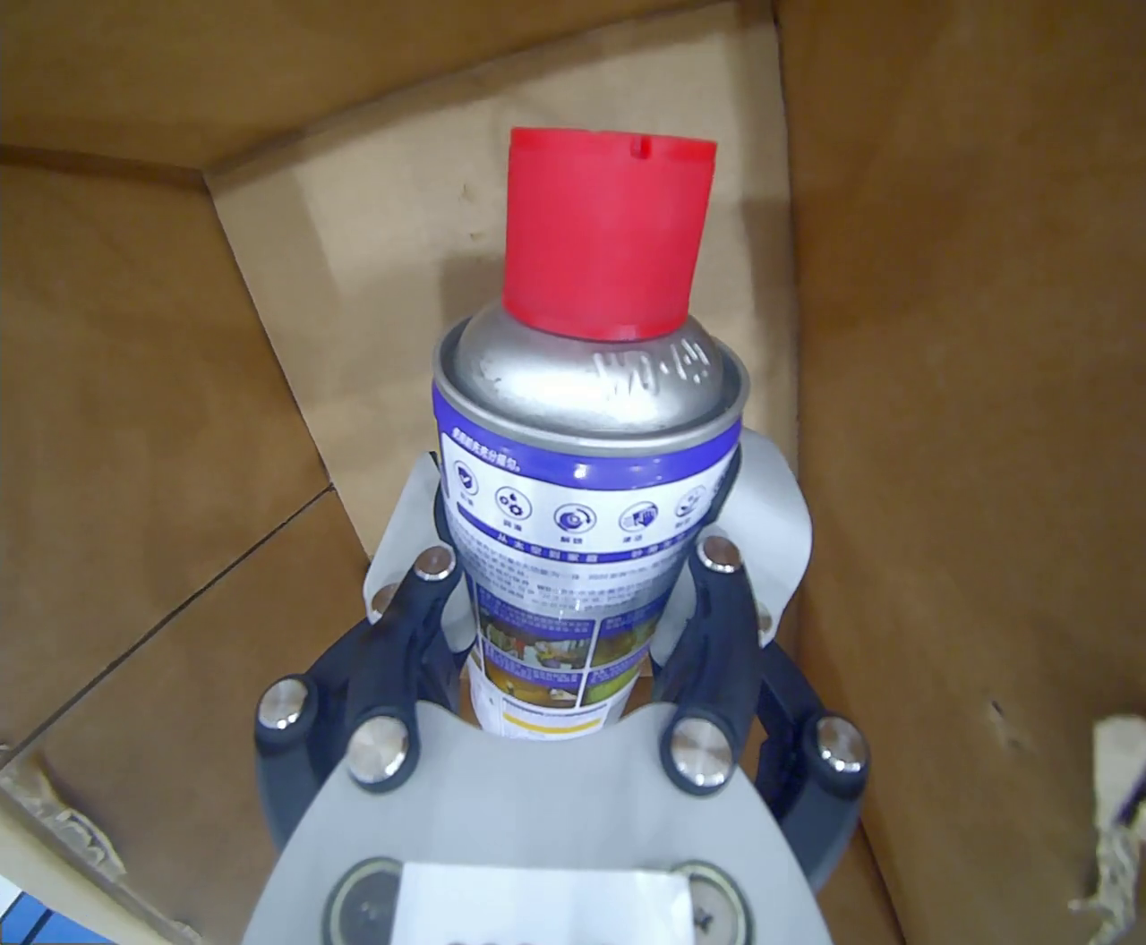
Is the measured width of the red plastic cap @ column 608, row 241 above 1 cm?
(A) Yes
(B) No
(A)

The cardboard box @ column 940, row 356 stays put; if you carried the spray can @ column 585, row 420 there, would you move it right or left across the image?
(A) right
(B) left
(A)

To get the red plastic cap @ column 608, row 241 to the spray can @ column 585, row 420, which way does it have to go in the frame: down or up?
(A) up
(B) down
(B)

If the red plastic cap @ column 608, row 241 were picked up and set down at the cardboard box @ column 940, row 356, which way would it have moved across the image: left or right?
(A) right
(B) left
(A)

